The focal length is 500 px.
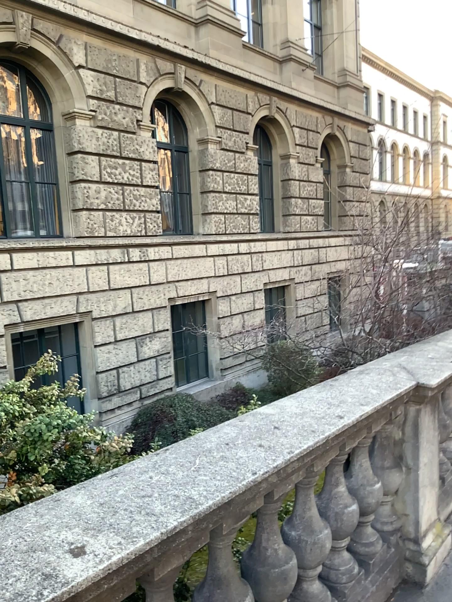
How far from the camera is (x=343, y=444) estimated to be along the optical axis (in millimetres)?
2090

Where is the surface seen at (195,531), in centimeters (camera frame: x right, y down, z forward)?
(-8, 63, 131)

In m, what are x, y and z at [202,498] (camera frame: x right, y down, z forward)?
(-0.05, 0.49, 1.19)

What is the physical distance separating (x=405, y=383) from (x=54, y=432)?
1438mm

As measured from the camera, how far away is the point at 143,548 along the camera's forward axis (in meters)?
1.02

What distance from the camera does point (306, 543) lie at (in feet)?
6.15

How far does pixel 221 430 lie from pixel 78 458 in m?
0.77

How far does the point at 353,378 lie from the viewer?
7.67ft

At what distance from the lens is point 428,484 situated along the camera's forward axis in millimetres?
2539

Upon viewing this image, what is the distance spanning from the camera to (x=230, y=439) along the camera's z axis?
1.54 metres

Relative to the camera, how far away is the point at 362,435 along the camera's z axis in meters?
2.20

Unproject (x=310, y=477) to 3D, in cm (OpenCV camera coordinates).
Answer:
(32, 69, 188)

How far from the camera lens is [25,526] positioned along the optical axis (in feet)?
3.42

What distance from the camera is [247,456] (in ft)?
4.67

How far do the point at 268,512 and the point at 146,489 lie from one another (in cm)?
64
